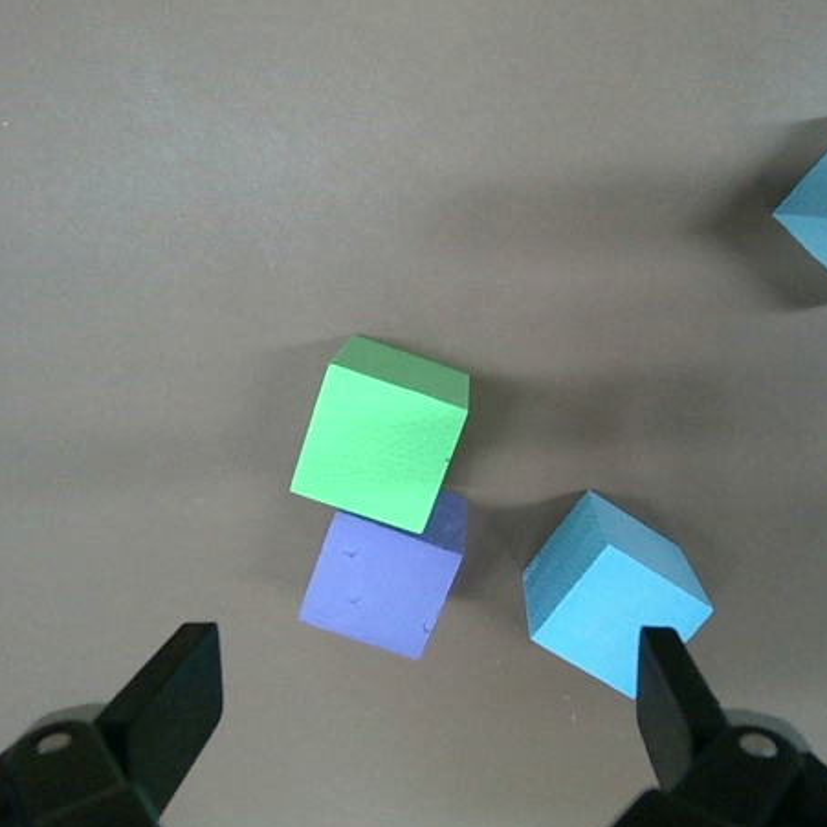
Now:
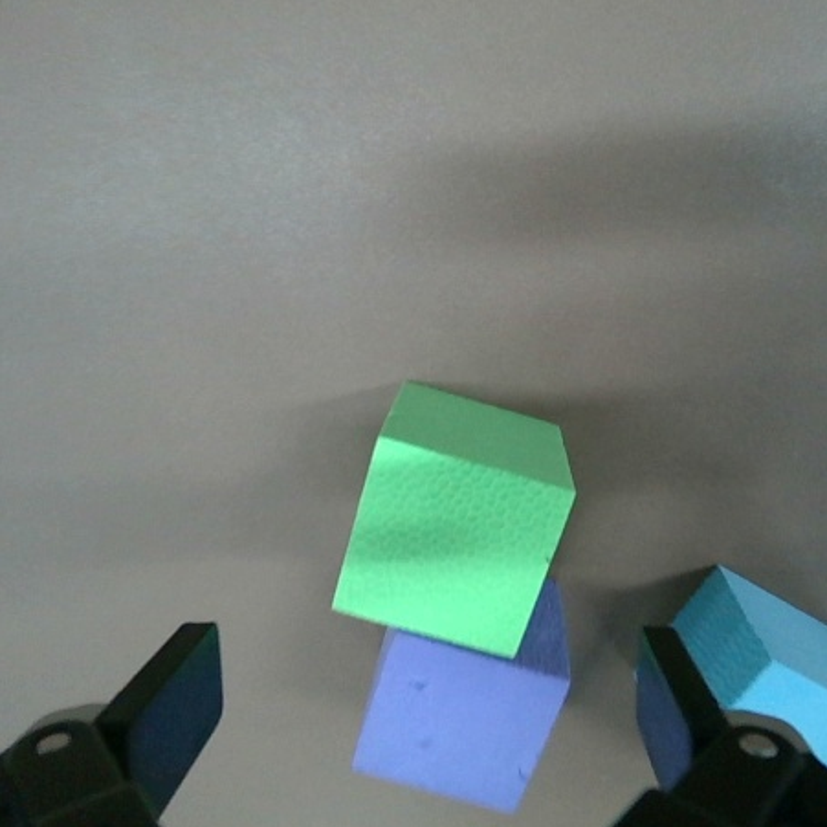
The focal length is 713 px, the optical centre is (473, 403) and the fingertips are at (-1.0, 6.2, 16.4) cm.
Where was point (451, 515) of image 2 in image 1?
[378, 423]
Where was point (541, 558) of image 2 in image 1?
[442, 458]
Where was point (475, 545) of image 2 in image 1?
[395, 447]
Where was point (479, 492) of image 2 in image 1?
[399, 407]
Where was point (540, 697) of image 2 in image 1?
[440, 568]
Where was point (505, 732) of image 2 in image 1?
[413, 594]
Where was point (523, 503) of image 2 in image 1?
[430, 416]
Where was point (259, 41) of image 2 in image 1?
[257, 74]
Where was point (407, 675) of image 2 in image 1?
[343, 546]
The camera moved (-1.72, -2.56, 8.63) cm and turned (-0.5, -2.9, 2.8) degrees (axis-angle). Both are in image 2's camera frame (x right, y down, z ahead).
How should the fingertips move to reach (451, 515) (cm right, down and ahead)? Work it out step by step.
Same point in image 1: (378, 423)
Lens distortion: small
Without the rotation = (378, 423) rotated by (0.5, 2.9, -2.8) degrees = (415, 420)
Shift in y = 420 − 515 = -95 px
Pixels from centre = 420 − 403 = 17 px
Depth = (focal length × move down − pixels from centre × move ahead) / shift = (713 × (-2.56) − 17 × 8.63) / (-95) = (-1825.28 − 146.71) / (-95) = -1971.99 / (-95) = 20.8 cm
Right of the camera = (x − centre x) × depth / focal length = (451 − 473) × 20.8 / 713 = -0.6 cm
Down from the camera = (y − centre y) × depth / focal length = (515 − 403) × 20.8 / 713 = 3.3 cm
Offset = (right, down, depth) − fingertips = (-0.6, 3.3, 20.8) − (-1.0, 6.2, 16.4) = (0.4, -2.9, 4.4) cm
Between the fingers? no
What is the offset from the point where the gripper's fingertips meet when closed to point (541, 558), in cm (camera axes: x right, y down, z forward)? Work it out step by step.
Same point in image 1: (442, 458)
Lens distortion: small
Without the rotation = (442, 458) rotated by (0.5, 2.9, -2.8) degrees = (481, 452)
Shift in y = 452 − 558 = -106 px
Pixels from centre = 452 − 403 = 49 px
Depth = (focal length × move down − pixels from centre × move ahead) / shift = (713 × (-2.56) − 49 × 8.63) / (-106) = (-1825.28 − 422.87) / (-106) = -2248.15 / (-106) = 21.2 cm
Right of the camera = (x − centre x) × depth / focal length = (541 − 473) × 21.2 / 713 = 2.0 cm
Down from the camera = (y − centre y) × depth / focal length = (558 − 403) × 21.2 / 713 = 4.6 cm
Offset = (right, down, depth) − fingertips = (2.0, 4.6, 21.2) − (-1.0, 6.2, 16.4) = (3.0, -1.6, 4.8) cm
Between the fingers? no
